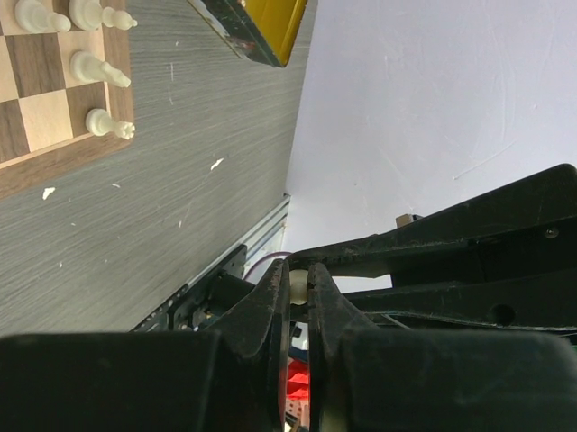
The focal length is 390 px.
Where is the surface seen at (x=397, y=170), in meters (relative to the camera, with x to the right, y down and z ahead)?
(0.202, -0.084, 0.716)

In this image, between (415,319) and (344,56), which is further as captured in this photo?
(344,56)

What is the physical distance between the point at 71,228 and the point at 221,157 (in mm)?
225

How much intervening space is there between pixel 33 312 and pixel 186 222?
0.196 m

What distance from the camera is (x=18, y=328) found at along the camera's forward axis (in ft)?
0.940

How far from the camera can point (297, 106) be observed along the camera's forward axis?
71.0 centimetres

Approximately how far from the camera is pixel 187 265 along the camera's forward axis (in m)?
0.503

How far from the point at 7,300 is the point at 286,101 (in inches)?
19.13

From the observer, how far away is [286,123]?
67.9 cm

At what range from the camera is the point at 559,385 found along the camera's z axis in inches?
1.18

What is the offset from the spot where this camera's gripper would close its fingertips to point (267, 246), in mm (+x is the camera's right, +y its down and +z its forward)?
(-45, 43, 646)

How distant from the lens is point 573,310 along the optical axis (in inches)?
5.26

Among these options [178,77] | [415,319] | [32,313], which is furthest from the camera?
[178,77]

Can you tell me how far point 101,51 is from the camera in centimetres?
24.8

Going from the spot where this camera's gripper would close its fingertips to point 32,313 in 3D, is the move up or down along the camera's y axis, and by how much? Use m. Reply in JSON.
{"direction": "down", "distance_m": 0.054}

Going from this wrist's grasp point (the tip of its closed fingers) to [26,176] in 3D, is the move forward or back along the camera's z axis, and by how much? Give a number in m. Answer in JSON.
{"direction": "forward", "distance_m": 0.077}

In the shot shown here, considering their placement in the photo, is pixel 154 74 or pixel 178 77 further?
pixel 178 77

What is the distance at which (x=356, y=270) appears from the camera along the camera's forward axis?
175 mm

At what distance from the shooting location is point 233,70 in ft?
1.490

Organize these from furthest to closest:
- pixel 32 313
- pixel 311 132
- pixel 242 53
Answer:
pixel 311 132 > pixel 242 53 > pixel 32 313

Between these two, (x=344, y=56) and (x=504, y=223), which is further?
(x=344, y=56)

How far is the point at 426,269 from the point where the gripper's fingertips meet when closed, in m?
0.072

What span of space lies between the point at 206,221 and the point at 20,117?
31.2cm

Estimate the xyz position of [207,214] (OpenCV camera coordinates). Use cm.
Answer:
(-10.4, -0.2, 50.9)

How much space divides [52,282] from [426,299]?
0.924ft

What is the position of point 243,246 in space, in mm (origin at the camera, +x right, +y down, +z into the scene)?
(-74, 50, 653)

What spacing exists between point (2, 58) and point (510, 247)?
0.254 metres
